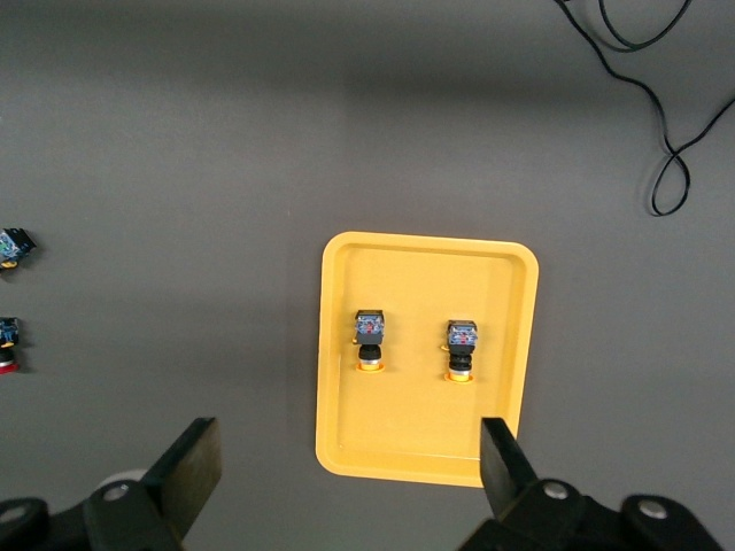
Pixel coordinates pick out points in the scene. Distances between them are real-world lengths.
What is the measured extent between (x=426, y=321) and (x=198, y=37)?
0.46 meters

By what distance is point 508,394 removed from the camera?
0.58 metres

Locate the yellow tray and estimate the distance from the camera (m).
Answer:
(425, 276), 0.578 m

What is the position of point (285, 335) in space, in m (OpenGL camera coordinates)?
(-0.116, -0.080, -0.606)

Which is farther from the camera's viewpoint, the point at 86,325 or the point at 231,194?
the point at 86,325

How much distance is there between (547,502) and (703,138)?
0.60m

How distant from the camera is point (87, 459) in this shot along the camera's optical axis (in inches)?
26.02

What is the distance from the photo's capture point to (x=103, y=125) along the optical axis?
1.877 feet

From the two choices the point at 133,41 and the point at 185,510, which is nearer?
the point at 185,510

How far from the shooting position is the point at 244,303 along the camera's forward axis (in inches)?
23.70

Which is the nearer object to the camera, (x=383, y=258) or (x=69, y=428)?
(x=383, y=258)

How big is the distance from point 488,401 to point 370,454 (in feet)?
0.59

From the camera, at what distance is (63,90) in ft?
1.86

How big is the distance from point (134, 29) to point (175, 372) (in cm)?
45.2

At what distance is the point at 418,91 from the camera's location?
0.54m

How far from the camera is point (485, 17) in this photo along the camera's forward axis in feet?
1.71

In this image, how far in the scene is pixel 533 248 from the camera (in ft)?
1.85

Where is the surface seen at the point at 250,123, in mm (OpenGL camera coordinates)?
(-151, 195, -560)
